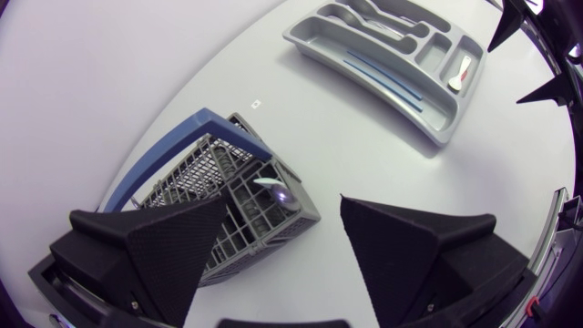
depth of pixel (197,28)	0.46 meters
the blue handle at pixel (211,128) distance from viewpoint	0.14 meters
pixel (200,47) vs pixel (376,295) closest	pixel (376,295)
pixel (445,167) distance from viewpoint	0.24 meters
